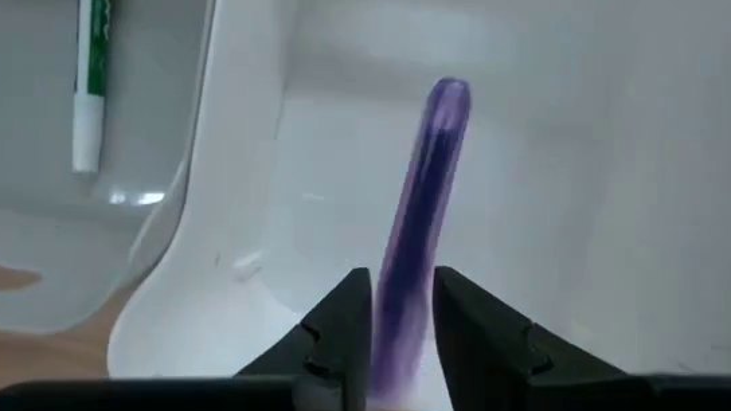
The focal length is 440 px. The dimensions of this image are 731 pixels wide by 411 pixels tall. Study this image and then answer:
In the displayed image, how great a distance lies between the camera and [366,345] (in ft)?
0.287

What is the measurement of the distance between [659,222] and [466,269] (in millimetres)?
74

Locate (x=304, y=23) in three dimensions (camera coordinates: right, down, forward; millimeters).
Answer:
(-23, -68, 164)

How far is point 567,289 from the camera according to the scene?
164 mm

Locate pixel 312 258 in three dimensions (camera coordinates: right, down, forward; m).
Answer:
(-0.021, 0.021, 0.173)

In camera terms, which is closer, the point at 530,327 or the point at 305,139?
the point at 530,327

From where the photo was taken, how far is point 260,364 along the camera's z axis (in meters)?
0.062

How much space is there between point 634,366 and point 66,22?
0.870 ft

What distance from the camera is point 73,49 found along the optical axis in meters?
0.177

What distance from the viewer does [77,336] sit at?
188 mm

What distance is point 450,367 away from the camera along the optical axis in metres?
0.089

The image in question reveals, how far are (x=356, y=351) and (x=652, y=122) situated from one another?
0.148 metres

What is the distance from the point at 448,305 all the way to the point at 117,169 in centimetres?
15.4

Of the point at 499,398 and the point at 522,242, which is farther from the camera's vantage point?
the point at 522,242

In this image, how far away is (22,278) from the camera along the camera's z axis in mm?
188

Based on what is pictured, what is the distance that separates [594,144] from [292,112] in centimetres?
11.3

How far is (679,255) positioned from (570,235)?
0.043 m

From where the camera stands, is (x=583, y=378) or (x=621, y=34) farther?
(x=621, y=34)

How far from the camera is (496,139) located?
0.164 m

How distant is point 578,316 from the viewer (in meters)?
0.168

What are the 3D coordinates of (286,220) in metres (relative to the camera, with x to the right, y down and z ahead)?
(-0.031, 0.006, 0.172)
